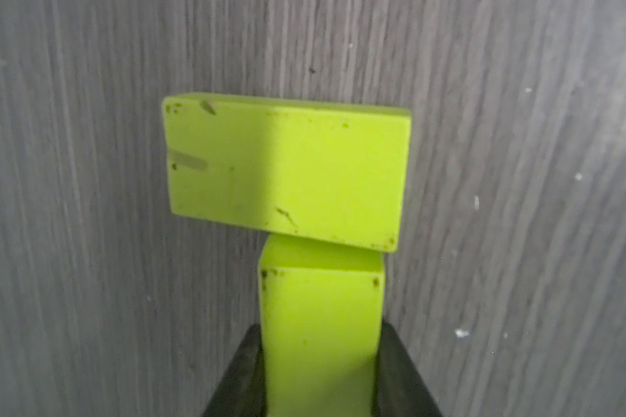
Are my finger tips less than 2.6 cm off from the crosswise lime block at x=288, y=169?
No
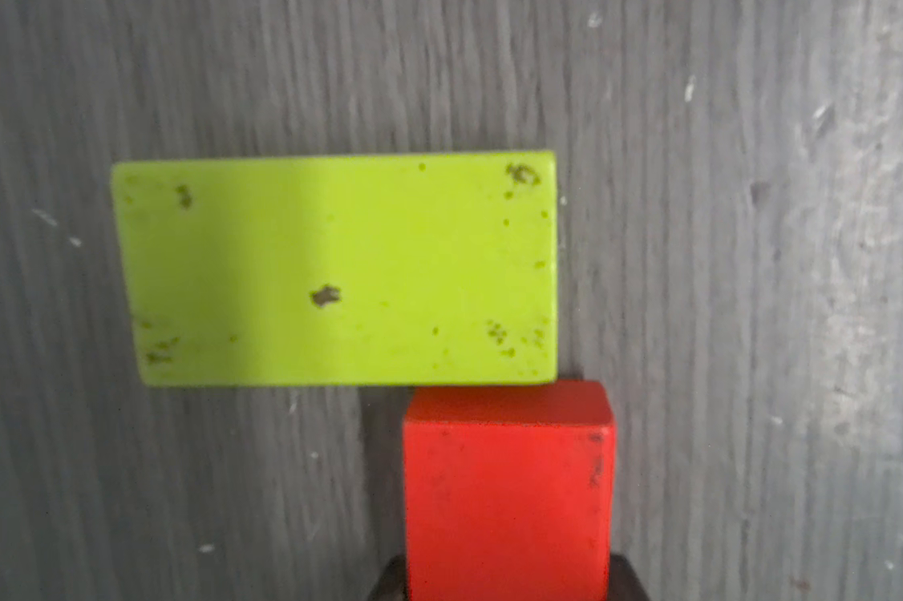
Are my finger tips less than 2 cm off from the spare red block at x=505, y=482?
No
